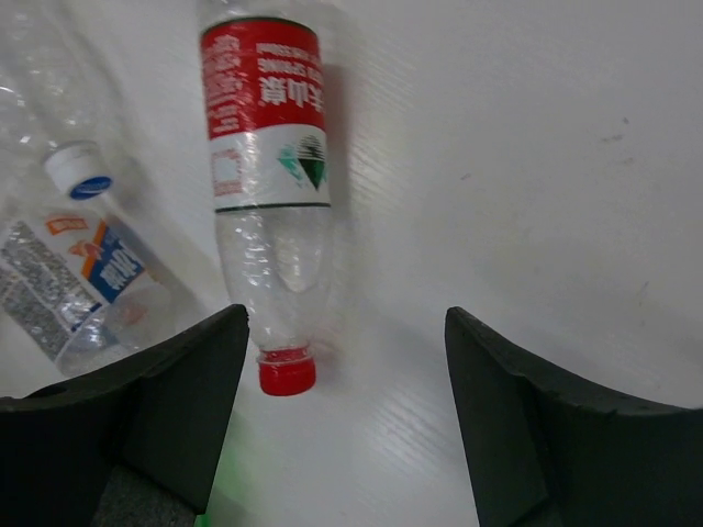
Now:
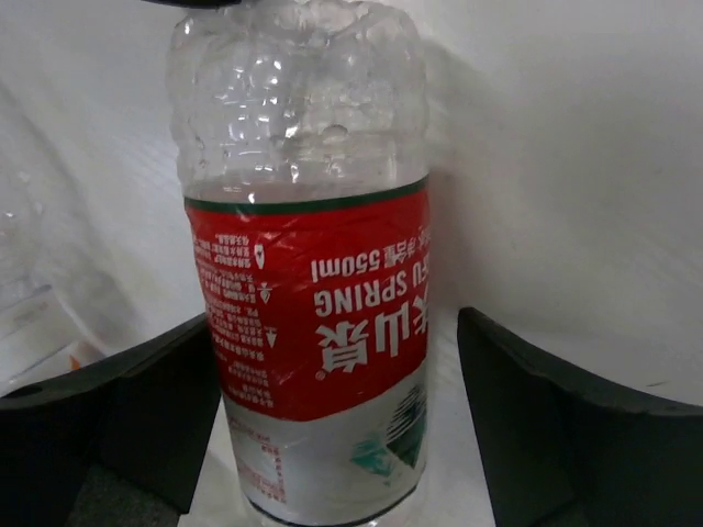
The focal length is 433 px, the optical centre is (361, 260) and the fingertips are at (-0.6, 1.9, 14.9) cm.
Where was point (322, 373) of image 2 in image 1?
[262, 102]
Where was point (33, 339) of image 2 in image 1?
[91, 164]
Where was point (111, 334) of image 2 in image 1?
[130, 204]
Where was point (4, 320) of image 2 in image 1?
[74, 149]
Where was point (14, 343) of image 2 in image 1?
[79, 162]
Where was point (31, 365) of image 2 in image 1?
[86, 178]
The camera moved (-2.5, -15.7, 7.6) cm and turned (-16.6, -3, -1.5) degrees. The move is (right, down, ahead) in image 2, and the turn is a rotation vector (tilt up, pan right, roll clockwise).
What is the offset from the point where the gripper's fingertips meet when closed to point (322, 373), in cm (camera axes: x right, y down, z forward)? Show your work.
In image 1: (262, 102)
Lens distortion: small
Corrected for the turn = (262, 102) rotated by (16.6, 3, 1.5) degrees = (278, -62)
Disparity in y = -62 - 373 = -435 px
Pixels from centre = -62 - 260 = -322 px
Depth = (focal length * move down - pixels from centre * move ahead) / disparity = (433 * (-15.7) - (-322) * 7.6) / (-435) = (-6798.1 - (-2447.2)) / (-435) = -4350.9 / (-435) = 10.0 cm
Right of the camera = (x - centre x) * depth / focal length = (322 - 361) * 10.0 / 433 = -0.9 cm
Down from the camera = (y - centre y) * depth / focal length = (373 - 260) * 10.0 / 433 = 2.6 cm
From the fingertips = (right, down, depth) - fingertips = (-0.9, 2.6, 10.0) - (-0.6, 1.9, 14.9) = (-0.3, 0.7, -4.9) cm
Between the fingers? no
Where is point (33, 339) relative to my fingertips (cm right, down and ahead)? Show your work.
In image 1: (91, 164)
Lens distortion: small
Corrected for the turn = (91, 164) rotated by (16.6, 3, 1.5) degrees = (97, 17)
Disparity in y = 17 - 339 = -322 px
Pixels from centre = 17 - 260 = -243 px
Depth = (focal length * move down - pixels from centre * move ahead) / disparity = (433 * (-15.7) - (-243) * 7.6) / (-322) = (-6798.1 - (-1846.8)) / (-322) = -4951.3 / (-322) = 15.4 cm
Right of the camera ~ -11.9 cm
Down from the camera ~ 2.9 cm
From the fingertips = (right, down, depth) - fingertips = (-11.9, 2.9, 15.4) - (-0.6, 1.9, 14.9) = (-11.3, 1.0, 0.5) cm
Between the fingers? no
